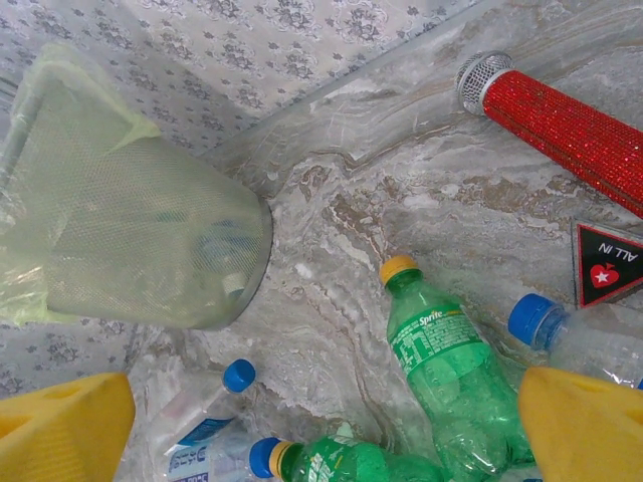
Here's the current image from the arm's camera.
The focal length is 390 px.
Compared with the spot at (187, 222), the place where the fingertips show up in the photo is lower.
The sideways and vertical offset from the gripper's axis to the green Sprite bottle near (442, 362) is 73 mm right and 97 mm down.
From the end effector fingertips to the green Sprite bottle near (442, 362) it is 168 mm.
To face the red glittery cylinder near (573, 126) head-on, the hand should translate 162 mm right and 32 mm up.
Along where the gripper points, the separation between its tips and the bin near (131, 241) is 279 mm.
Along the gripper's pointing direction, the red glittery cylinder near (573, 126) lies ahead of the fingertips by 190 mm.
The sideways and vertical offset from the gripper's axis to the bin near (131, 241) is 188 mm left and 92 mm down.
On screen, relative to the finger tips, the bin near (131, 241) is higher.
